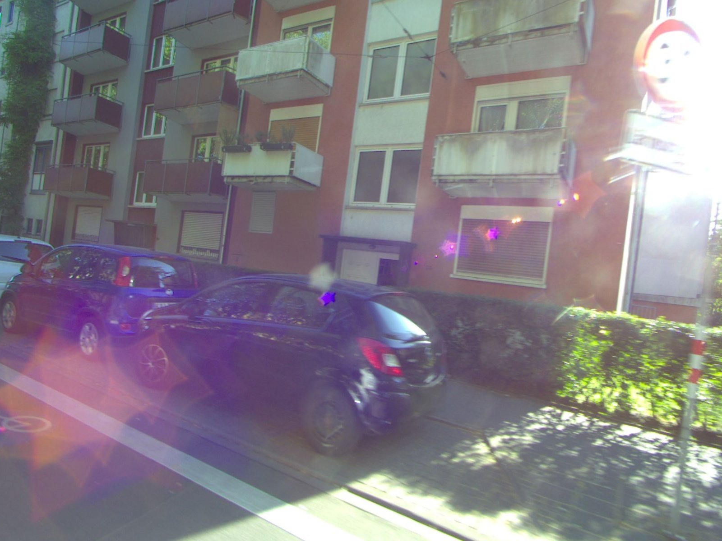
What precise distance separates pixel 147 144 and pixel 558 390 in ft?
59.3

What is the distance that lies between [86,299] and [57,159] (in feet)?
63.3

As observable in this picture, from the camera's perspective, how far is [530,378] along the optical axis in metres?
6.78

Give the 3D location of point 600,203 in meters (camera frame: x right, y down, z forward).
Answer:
(4.79, -1.29, 8.78)

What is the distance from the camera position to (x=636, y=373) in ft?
18.8

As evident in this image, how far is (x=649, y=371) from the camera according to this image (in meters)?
5.65

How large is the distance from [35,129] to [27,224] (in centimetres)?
455

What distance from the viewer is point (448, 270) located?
10403 millimetres

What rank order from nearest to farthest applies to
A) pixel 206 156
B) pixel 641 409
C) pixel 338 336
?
pixel 338 336 < pixel 641 409 < pixel 206 156

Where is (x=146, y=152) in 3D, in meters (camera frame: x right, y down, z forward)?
(-8.73, -4.65, 18.59)

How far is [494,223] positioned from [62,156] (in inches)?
810

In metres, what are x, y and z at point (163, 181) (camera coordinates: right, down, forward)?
(-6.72, -2.90, 15.47)

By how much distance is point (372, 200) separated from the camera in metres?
13.1

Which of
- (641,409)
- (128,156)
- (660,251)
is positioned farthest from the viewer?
(660,251)

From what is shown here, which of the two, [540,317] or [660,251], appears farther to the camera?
[660,251]

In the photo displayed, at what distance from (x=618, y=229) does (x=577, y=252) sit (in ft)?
2.72

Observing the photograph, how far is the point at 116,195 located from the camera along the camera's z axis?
19218mm

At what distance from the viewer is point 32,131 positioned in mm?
22404

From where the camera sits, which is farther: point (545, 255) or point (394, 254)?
point (394, 254)

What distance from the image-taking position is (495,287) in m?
9.78

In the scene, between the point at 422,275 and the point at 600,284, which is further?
the point at 422,275

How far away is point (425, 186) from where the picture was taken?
35.8 ft

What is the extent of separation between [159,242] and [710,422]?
17.1 meters
